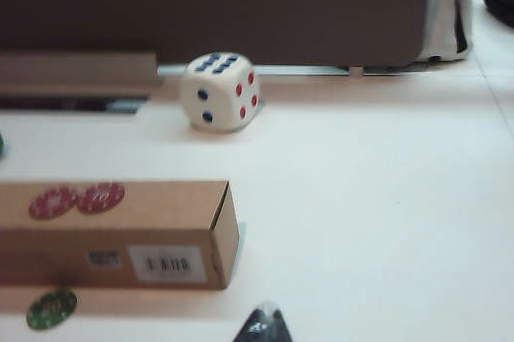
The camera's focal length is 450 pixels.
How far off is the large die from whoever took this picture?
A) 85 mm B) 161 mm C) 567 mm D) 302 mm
C

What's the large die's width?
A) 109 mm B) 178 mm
A

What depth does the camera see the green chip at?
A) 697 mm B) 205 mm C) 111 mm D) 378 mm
D

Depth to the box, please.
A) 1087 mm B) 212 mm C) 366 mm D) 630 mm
C

